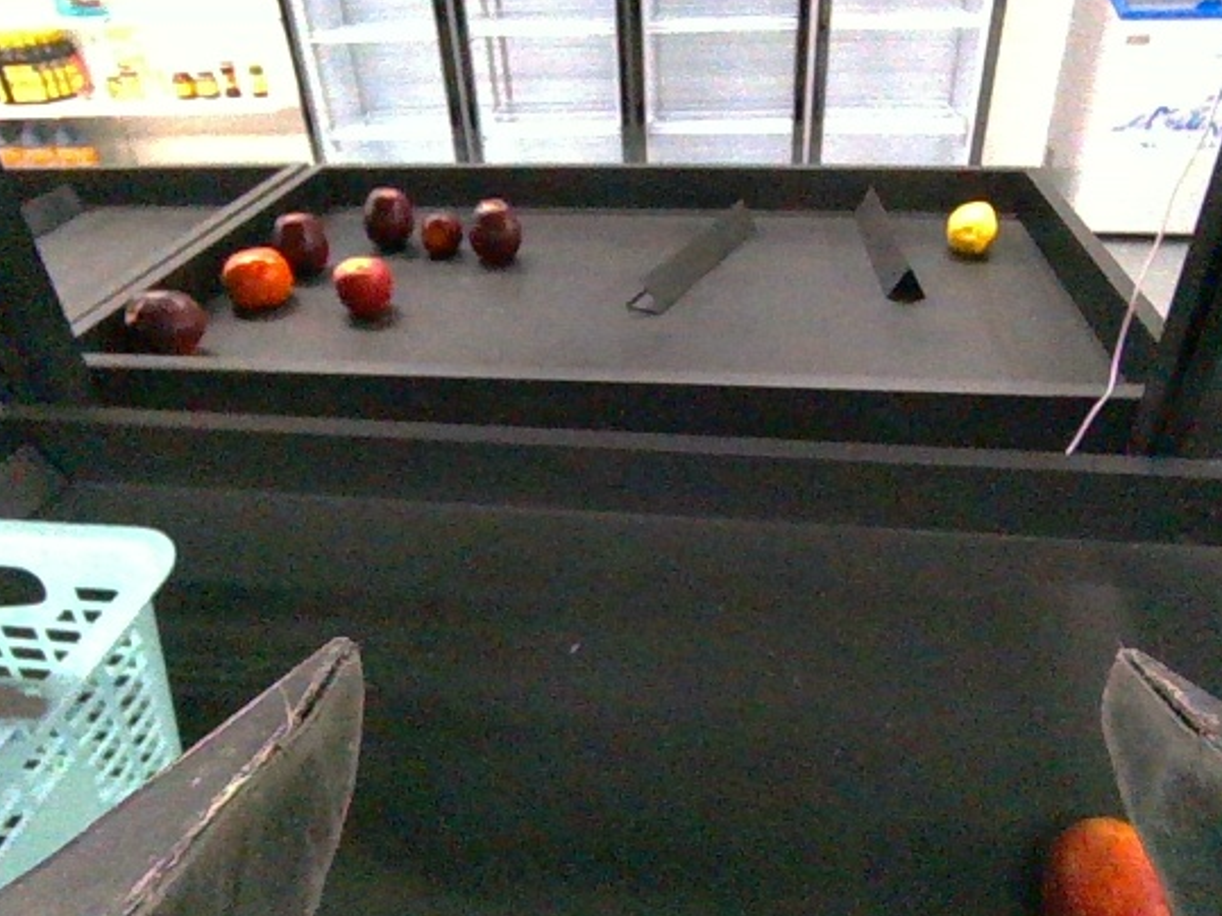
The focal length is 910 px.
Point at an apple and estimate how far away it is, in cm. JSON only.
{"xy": [363, 277], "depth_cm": 115.6}
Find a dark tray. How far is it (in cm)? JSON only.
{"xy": [735, 715], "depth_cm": 62.1}
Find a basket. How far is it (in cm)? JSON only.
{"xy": [19, 787], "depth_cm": 40.1}
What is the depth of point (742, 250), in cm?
136.0
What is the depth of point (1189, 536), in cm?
76.3
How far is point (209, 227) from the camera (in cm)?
128.9
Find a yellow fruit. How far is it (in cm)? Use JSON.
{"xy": [971, 227], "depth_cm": 129.1}
